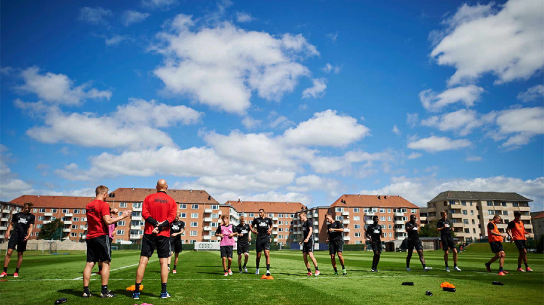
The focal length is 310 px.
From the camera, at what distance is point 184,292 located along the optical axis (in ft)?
24.5

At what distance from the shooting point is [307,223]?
1152 cm

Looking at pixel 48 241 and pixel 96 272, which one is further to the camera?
pixel 48 241

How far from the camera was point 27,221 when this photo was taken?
11.0 m

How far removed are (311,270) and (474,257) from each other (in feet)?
68.5

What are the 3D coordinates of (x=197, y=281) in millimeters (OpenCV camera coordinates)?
(-2329, 4003, 9719)

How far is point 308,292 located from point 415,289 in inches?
113

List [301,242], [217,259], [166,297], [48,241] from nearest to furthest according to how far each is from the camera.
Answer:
[166,297] → [301,242] → [217,259] → [48,241]

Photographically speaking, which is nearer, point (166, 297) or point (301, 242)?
point (166, 297)

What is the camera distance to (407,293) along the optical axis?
741cm

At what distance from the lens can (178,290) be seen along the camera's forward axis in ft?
25.5

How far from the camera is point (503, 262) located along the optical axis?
11672 millimetres

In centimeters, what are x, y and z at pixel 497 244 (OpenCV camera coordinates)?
(880, 361, 1220)

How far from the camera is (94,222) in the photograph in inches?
273

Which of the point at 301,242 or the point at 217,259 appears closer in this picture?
the point at 301,242

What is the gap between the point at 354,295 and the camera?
706cm

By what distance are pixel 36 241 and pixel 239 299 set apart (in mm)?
63037

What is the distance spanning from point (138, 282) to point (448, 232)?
480 inches

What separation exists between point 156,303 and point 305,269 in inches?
372

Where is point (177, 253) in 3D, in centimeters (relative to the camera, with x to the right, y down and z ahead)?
(-416, 445, 1381)

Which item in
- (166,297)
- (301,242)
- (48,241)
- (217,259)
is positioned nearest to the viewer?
(166,297)

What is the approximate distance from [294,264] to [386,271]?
700 centimetres

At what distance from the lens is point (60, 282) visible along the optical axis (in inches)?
360
